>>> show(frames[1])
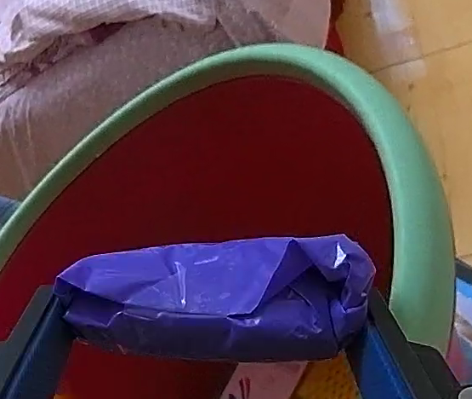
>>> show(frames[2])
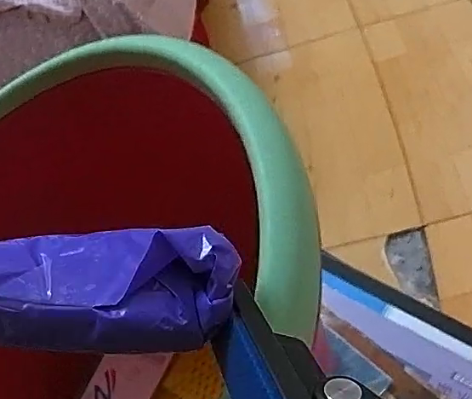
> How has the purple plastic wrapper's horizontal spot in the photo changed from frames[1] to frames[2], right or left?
left
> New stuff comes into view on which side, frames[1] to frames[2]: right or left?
right
